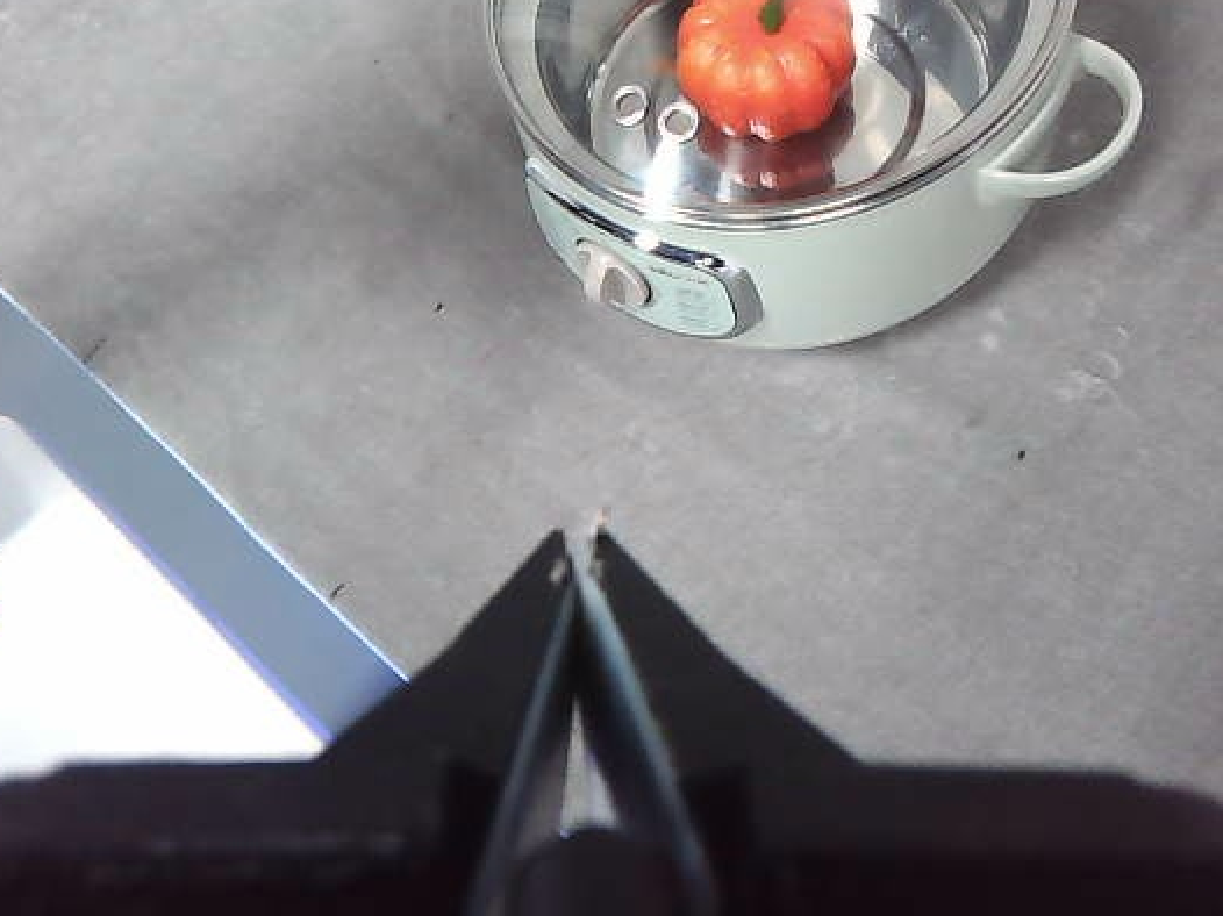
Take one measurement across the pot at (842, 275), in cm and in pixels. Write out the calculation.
Actual size ≈ 25.1 cm
Opposite edges: (496, 75), (1135, 75)
Apparent size = 1135 − 496 = 639 px
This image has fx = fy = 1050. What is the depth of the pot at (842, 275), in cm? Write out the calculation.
Distance = focal length × actual size ÷ apparent size = 1050 × 25.1 ÷ 639 = 41.2 cm
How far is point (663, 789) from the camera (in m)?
0.079
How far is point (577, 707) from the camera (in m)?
0.121
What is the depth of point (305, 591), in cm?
52.4
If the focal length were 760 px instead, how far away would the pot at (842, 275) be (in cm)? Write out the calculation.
Distance = focal length × actual size ÷ apparent size = 760 × 25.1 ÷ 639 = 29.9 cm
